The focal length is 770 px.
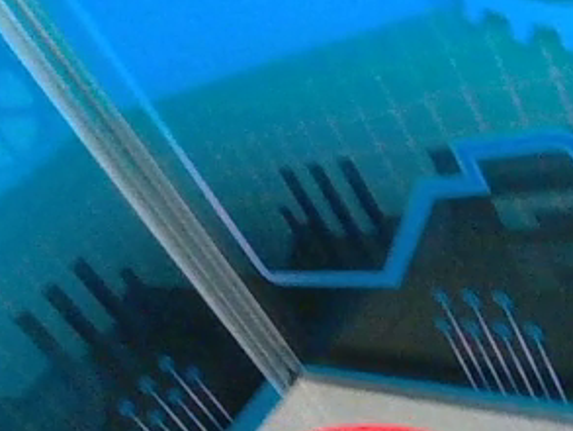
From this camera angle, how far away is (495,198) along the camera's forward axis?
62.5cm

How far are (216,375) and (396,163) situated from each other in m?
0.455

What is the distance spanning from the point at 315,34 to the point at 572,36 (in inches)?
8.67

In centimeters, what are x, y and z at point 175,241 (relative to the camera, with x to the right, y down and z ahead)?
(-13.7, 3.4, 96.7)

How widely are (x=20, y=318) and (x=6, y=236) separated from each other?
90mm

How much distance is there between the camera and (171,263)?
971mm

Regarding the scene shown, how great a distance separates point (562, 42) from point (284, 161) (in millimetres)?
336

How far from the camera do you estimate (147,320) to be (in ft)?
3.102

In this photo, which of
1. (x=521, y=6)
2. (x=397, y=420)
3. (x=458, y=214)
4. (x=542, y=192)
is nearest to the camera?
(x=521, y=6)

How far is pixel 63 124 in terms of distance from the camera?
899 mm

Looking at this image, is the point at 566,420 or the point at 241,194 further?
the point at 241,194

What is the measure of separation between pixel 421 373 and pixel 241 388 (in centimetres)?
27.5

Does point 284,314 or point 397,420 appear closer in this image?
point 397,420

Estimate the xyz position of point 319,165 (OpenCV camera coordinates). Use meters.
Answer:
(0.033, -0.047, 0.746)

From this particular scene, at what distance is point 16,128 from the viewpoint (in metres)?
0.867

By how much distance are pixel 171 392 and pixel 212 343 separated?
8.4 cm

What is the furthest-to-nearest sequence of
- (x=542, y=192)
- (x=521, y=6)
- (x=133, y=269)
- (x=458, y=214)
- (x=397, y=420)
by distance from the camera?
(x=133, y=269), (x=397, y=420), (x=458, y=214), (x=542, y=192), (x=521, y=6)

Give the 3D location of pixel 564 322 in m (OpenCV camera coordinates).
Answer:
(0.249, 0.095, 0.663)

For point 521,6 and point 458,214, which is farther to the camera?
point 458,214

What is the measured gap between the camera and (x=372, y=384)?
35.88 inches

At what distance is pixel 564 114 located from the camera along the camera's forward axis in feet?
1.751

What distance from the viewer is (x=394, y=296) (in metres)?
0.805

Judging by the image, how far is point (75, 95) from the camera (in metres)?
0.892
